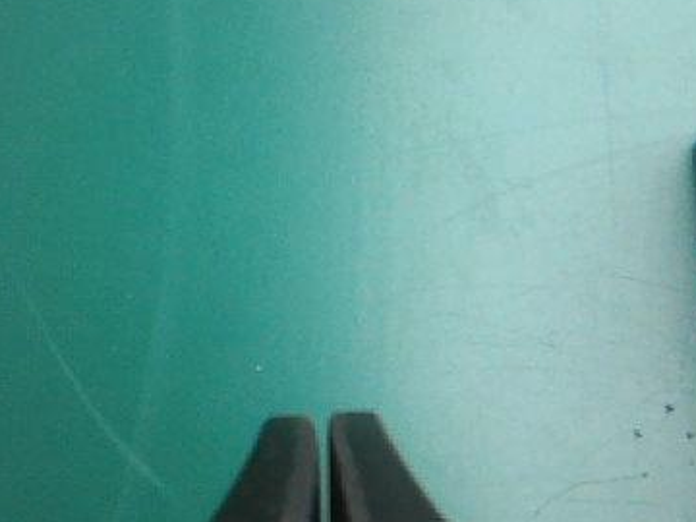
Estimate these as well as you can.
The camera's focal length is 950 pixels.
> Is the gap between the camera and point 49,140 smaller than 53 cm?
Yep.
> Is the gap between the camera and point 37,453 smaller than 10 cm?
Nope.
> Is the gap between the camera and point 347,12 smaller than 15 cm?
Nope.
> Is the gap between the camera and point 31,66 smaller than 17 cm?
Nope.
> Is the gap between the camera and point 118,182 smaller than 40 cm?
Yep.
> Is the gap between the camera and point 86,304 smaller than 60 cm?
Yep.
